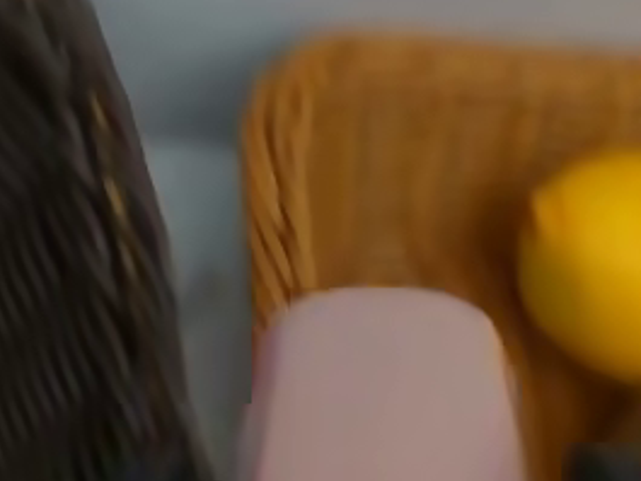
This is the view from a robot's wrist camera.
Q: How far into the scene is pixel (192, 250), counting from the camera? Answer in a sentence.
A: The depth is 406 mm.
Q: How far into the scene is the orange-tan basket near (354, 170), counting from the camera? Answer in a sentence.
A: The depth is 393 mm.
Q: How far into the scene is pixel (110, 134), counting from the camera? Answer in a sentence.
A: The depth is 307 mm.
Q: How far into the scene is pixel (252, 54), counting from the camera? Answer in a sentence.
A: The depth is 402 mm.
